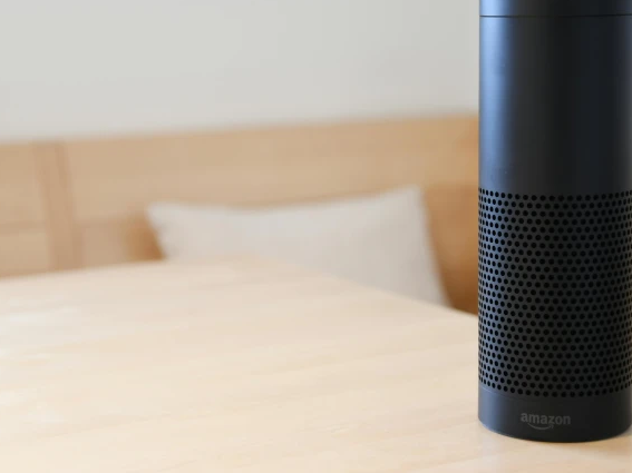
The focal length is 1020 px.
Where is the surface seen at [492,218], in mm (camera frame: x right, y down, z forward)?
(119, -12, 691)

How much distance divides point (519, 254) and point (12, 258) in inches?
60.8

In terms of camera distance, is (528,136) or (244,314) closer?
(528,136)

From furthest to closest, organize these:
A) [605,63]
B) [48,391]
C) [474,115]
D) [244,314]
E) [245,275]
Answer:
[474,115]
[245,275]
[244,314]
[48,391]
[605,63]

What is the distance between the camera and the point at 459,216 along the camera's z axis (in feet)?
8.07

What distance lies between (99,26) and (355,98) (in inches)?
25.6

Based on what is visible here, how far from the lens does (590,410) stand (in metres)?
0.68

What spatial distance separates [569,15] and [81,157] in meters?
1.54

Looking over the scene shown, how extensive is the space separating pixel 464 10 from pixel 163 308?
5.64ft

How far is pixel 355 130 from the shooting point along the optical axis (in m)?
2.33

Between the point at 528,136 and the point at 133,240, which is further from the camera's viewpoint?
the point at 133,240

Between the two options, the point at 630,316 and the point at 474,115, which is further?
the point at 474,115

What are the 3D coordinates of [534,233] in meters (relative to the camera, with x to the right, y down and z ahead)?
(0.14, 0.00, 0.67)

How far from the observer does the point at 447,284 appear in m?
2.45

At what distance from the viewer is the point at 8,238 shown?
201cm

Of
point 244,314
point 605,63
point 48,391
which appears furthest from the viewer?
point 244,314

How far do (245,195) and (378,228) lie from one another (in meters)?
0.30

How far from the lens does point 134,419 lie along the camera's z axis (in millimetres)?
761

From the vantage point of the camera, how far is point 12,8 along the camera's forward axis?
209 cm

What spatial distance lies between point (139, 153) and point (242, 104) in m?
0.34

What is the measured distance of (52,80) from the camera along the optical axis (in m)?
2.15

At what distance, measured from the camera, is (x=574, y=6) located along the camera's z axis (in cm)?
64

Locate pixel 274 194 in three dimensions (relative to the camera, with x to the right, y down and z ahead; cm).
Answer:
(-9, -9, 224)
